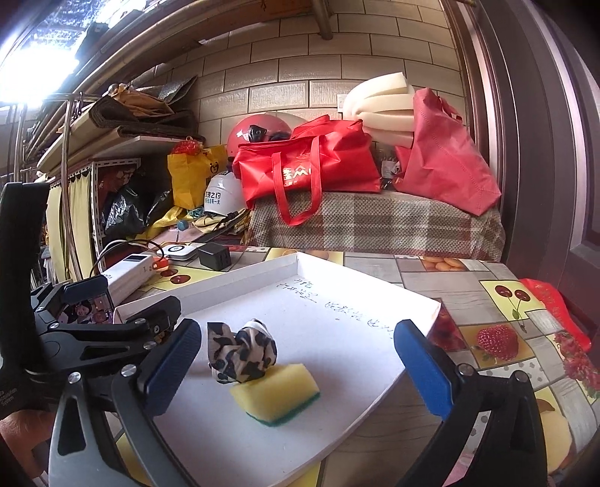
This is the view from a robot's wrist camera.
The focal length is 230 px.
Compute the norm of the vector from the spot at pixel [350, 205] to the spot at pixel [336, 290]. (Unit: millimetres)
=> 313 millimetres
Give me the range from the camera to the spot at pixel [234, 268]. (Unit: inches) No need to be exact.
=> 18 inches
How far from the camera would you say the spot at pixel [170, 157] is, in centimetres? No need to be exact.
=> 69 centimetres
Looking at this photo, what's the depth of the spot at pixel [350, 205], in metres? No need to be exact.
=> 0.58 metres
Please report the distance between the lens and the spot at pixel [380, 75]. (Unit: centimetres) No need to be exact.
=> 70 centimetres
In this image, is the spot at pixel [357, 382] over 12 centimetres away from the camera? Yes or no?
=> yes
